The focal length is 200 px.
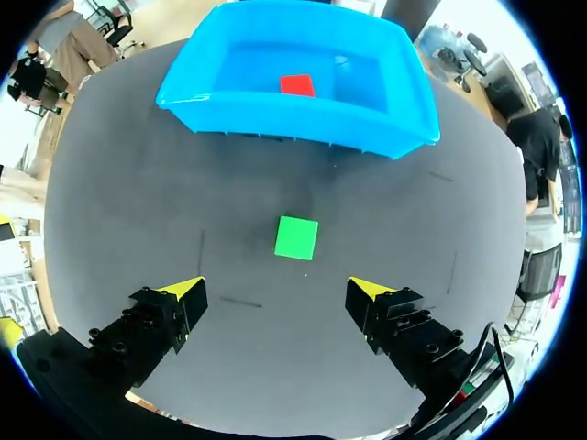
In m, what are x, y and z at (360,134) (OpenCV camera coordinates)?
(0.064, -0.066, 0.142)

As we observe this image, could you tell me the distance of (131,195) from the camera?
0.179 m

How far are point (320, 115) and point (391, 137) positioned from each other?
6.2cm

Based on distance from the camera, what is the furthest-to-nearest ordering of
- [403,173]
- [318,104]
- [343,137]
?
[403,173] > [343,137] > [318,104]

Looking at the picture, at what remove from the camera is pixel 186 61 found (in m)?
0.118

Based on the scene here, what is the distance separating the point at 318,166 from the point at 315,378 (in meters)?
0.239

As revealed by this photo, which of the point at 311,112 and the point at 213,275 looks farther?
the point at 213,275

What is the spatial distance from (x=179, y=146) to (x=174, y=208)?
0.068 m

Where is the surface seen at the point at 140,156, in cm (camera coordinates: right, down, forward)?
(-17.2, -7.0, 18.1)

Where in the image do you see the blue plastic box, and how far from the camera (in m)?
(293, 114), 0.128 m

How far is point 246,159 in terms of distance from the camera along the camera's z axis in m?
0.178

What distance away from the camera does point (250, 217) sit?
176 millimetres

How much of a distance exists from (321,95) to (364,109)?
9.2 cm

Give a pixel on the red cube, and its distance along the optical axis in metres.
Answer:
(298, 84), 0.147 metres

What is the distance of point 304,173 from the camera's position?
17.7cm

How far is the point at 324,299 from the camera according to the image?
171mm

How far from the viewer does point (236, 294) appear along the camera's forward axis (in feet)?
0.564

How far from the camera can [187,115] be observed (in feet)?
0.448

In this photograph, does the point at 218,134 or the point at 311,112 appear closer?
the point at 311,112
